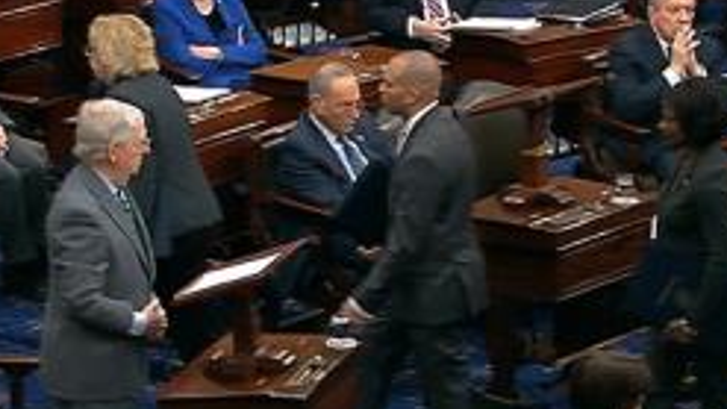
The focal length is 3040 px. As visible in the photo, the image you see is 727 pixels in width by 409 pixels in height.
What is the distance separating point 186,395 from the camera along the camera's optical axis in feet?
25.3

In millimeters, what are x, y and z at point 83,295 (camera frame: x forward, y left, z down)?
(7658, 705, 230)

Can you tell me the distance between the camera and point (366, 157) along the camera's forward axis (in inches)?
375

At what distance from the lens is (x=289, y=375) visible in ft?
25.6

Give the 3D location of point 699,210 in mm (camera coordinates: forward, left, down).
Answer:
(8183, -905, 16)

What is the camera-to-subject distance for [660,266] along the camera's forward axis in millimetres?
8322

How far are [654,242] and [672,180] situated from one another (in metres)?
0.19

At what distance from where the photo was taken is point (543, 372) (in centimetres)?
974

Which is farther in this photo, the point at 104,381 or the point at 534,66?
the point at 534,66

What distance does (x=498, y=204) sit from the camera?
30.1 feet

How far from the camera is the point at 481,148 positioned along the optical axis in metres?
9.31

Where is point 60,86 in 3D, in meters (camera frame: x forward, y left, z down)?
(11.46, 1.14, -0.44)

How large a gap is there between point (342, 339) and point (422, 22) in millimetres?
3096

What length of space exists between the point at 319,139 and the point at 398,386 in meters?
0.85

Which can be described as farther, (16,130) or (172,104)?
(16,130)

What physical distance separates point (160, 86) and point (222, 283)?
1641 millimetres

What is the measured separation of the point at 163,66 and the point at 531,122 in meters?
1.65

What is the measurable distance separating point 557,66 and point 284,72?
103 cm

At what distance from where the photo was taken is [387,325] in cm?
845

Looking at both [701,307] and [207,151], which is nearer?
[701,307]

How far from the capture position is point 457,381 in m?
8.38
